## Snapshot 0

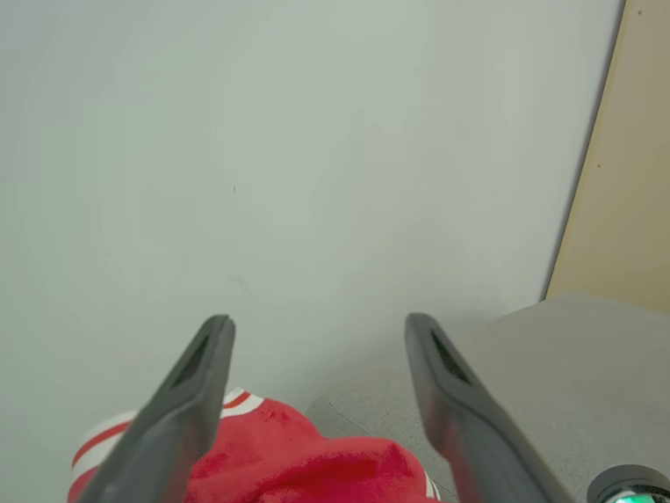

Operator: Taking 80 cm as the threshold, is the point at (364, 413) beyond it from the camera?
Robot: no
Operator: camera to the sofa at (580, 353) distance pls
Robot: Maybe 78.4 cm.
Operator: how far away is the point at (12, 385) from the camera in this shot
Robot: Close to 53.0 cm.
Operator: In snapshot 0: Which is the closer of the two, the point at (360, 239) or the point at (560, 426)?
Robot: The nearer one is the point at (560, 426).
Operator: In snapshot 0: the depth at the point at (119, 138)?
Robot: That's 57.2 cm.
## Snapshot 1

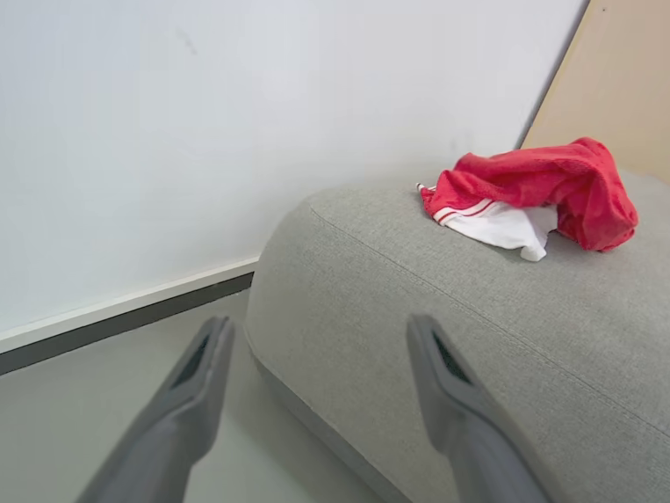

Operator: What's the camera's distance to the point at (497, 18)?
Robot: Depth: 108.8 cm.
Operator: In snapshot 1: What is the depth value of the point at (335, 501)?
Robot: Approximately 53.1 cm.
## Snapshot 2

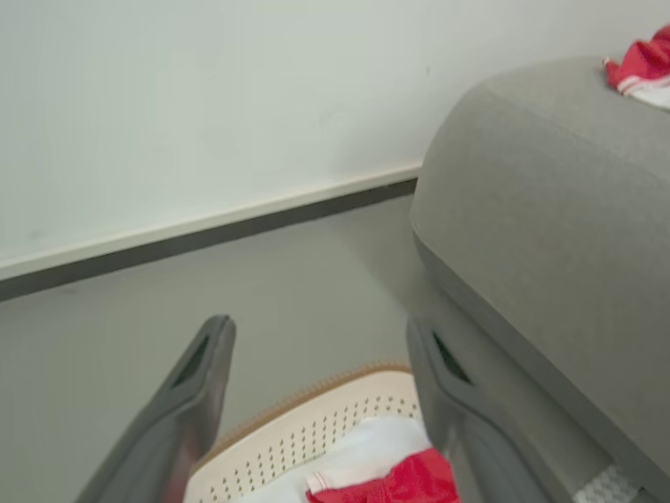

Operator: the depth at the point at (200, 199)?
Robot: Its depth is about 72.1 cm.
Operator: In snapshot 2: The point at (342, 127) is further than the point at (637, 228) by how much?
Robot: Roughly 37.9 cm.
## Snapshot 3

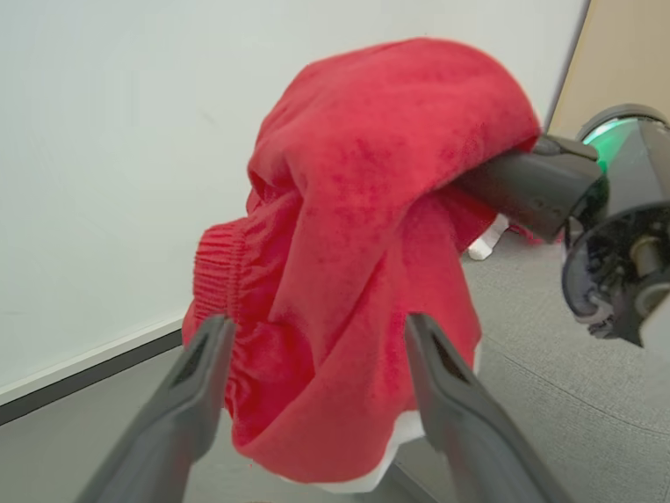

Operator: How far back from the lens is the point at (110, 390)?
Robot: The camera is 73.1 cm from the point at (110, 390).
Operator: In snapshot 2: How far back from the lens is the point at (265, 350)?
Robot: Around 60.8 cm.
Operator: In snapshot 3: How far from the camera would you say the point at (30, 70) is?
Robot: About 52.3 cm from the camera.
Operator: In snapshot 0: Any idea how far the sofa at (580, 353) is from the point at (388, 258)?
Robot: It's about 43.7 cm.
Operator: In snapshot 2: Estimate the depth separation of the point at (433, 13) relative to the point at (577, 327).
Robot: The point at (433, 13) is 27.9 cm farther back.
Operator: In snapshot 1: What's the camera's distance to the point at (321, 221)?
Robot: 50.0 cm from the camera.
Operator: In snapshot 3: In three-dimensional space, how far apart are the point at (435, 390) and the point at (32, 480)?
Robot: Somewhere around 74.4 cm.
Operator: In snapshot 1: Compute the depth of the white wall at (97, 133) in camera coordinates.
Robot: I'd say 52.5 cm.
